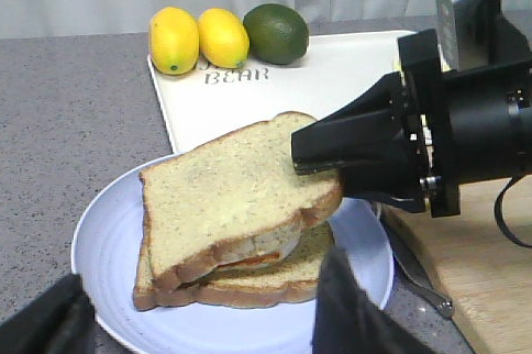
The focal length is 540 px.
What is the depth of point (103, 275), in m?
0.38
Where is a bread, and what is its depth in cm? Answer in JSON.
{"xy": [231, 190], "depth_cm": 35.8}
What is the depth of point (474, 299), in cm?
36.2
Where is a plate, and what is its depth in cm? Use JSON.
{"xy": [215, 350], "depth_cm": 34.5}
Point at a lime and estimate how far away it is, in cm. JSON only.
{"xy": [275, 32], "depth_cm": 63.4}
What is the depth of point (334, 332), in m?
0.11
